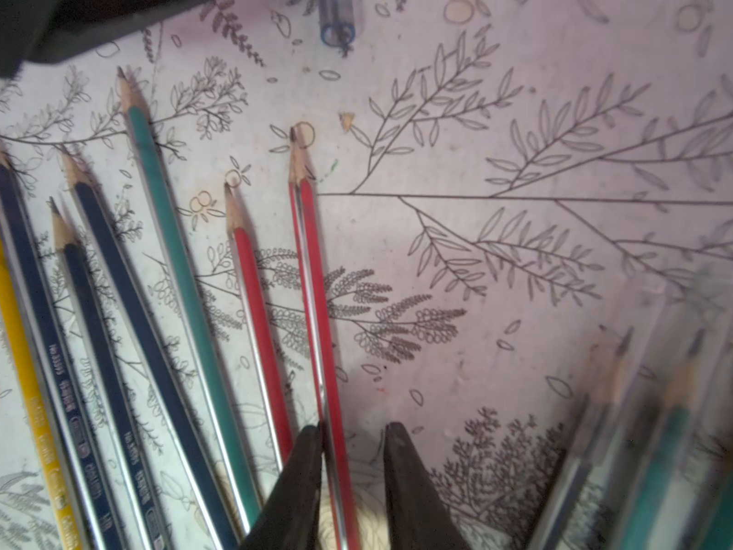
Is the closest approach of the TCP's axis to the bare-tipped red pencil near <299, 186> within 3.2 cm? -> no
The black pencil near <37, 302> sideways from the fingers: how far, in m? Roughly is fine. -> left 0.12 m
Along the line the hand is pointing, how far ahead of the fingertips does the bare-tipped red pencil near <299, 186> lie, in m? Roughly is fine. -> 0.04 m
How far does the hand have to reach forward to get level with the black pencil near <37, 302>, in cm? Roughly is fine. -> 4 cm
